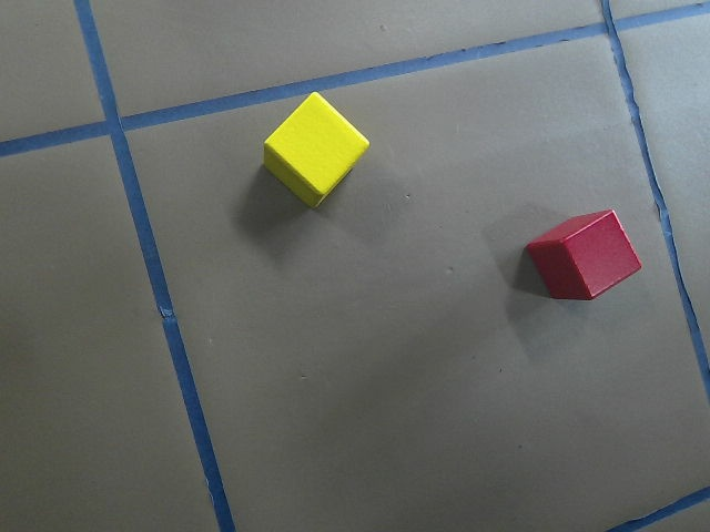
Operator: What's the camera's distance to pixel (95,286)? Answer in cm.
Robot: approx. 34.4 centimeters
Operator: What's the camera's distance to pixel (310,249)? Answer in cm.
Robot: approx. 37.2 centimeters
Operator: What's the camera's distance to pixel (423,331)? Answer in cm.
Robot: approx. 38.4 centimeters
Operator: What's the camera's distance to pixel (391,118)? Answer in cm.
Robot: approx. 38.8 centimeters
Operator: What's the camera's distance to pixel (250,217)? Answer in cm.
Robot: approx. 36.5 centimeters
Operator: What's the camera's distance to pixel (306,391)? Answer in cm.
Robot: approx. 36.6 centimeters
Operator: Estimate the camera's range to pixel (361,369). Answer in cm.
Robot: approx. 37.4 centimeters
